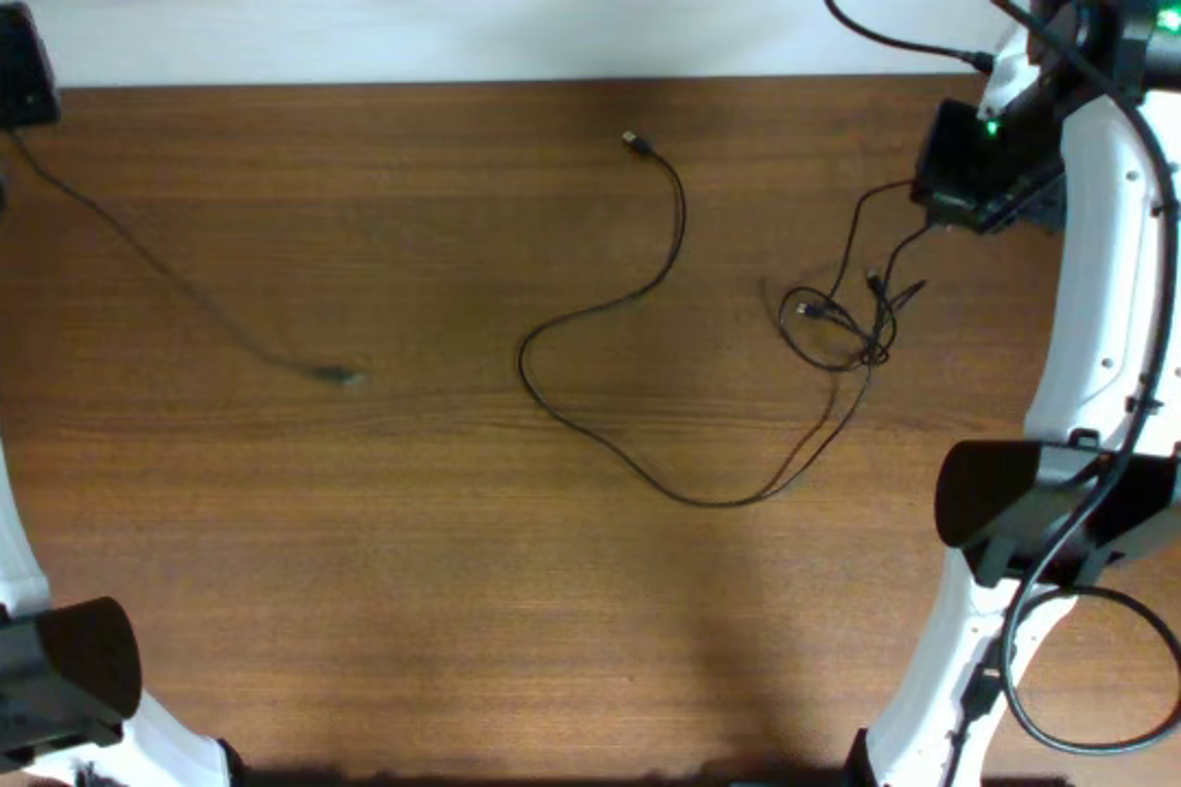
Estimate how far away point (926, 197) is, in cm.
68.2
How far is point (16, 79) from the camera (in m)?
0.601
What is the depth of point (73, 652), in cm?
44.5
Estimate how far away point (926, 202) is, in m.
0.687
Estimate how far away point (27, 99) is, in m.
0.608
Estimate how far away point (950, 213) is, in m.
0.691
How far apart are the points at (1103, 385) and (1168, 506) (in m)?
0.066
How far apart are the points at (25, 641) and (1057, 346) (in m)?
0.525
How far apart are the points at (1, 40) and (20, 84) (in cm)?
2.6
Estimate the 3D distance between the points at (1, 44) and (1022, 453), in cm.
61.1
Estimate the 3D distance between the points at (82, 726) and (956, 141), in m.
0.643
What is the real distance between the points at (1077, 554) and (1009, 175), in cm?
24.2
